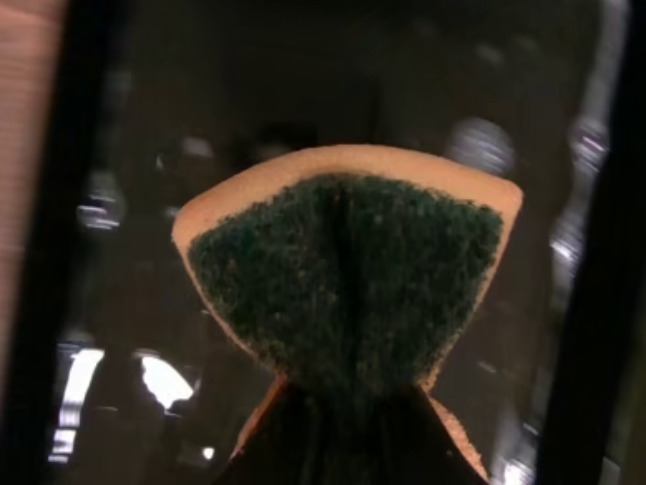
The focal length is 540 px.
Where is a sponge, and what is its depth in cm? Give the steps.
Location: (341, 243)
Edges: (271, 161), (452, 339)
Apparent size = √((452 - 271)² + (339 - 161)²) = 254 px
Actual size ≈ 4.0 cm
Distance = focal length × actual size / apparent size = 540 × 4.0 / 254 = 8.5 cm
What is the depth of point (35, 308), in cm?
17.8
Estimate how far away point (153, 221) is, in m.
0.182
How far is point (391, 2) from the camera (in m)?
0.187
